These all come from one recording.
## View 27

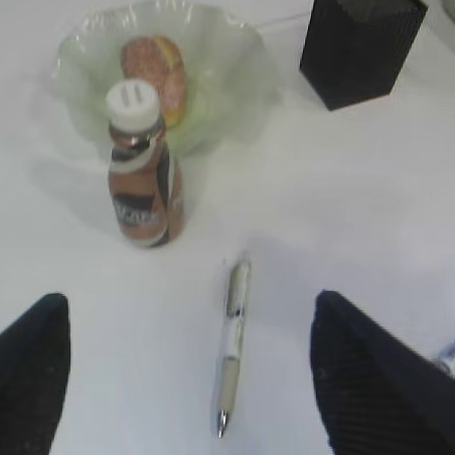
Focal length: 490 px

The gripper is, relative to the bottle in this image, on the right.
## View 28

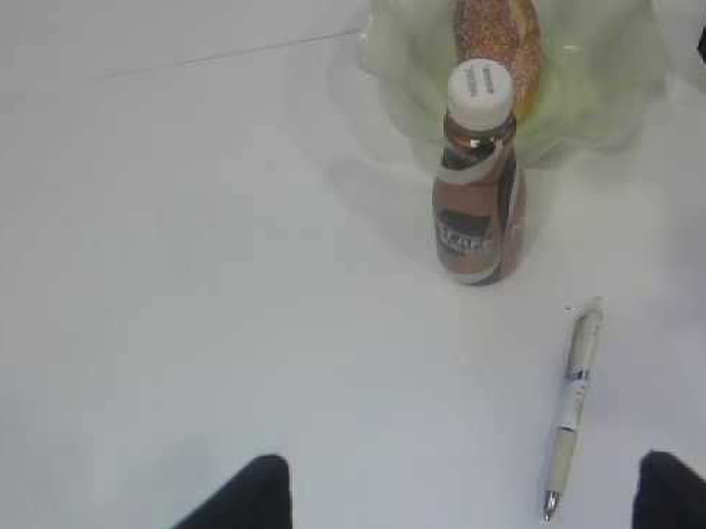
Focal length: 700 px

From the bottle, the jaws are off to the left as seen in the photo.
